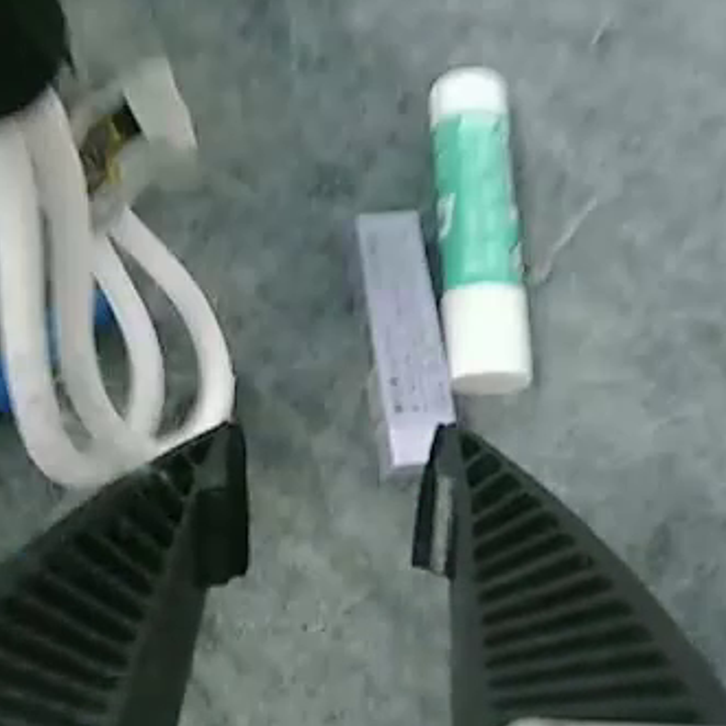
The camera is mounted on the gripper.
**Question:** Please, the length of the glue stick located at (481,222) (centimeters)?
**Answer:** 8.0 cm

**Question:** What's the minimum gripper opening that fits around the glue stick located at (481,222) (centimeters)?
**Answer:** 2.0 cm

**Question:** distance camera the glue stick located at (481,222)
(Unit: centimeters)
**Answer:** 22.7 cm

